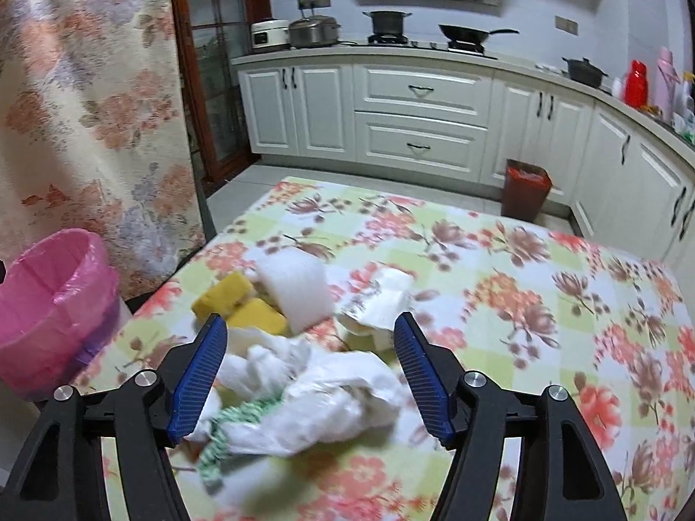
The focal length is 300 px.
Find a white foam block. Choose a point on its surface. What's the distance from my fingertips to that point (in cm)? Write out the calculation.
Where the fingertips would meet: at (312, 327), depth ≈ 12.9 cm
White foam block: at (292, 275), depth ≈ 27.9 cm
Ahead = object depth − fingertip depth = 27.9 − 12.9 = 15.0 cm
Right of the fingertips ≈ -1.7 cm
Down from the fingertips ≈ -0.8 cm
Distance = √(ahead² + right² + down²) = √(15.0² + (-1.7)² + (-0.8)²) = 15.1 cm
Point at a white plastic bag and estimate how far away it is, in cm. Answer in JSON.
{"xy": [347, 392], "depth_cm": 17.6}
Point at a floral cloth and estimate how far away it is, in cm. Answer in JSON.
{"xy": [530, 306], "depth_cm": 26.9}
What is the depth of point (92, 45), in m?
0.341
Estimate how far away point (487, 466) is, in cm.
4.2
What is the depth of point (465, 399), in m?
0.066
